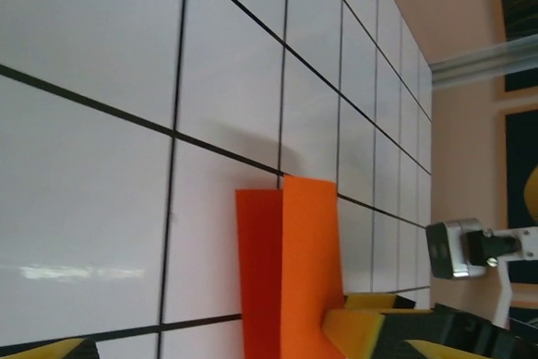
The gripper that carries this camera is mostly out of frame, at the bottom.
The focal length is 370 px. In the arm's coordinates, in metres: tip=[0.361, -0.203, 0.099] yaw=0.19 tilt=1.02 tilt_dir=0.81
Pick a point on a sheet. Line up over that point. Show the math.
Sheet: at (303, 305)
Spot straight below the gripper: (72, 315)
Error right in the picture ≈ 0.119 m
Error up in the picture ≈ -0.007 m (measured parallel to the ground, though from here the point appears above the landing spot)
Picture right, in the arm's axes = (cos(yaw), sin(yaw)) = (cos(0.19), sin(0.19)) = (0.982, 0.189)
Picture up, in the arm's axes = (-sin(yaw), cos(yaw)) = (-0.189, 0.982)
Move = error right * picture right + error up * picture up = 0.119 * (0.982, 0.189) + (-0.007) * (-0.189, 0.982) = (0.118, 0.016) m
New position = tip + move = (0.361, -0.203) + (0.118, 0.016) = (0.479, -0.187) m
Distance to move = sqrt(0.118^2 + 0.016^2) = 0.119 m
Lined up before moving (within 0.02 m)? 0.119 >= 0.02, so no
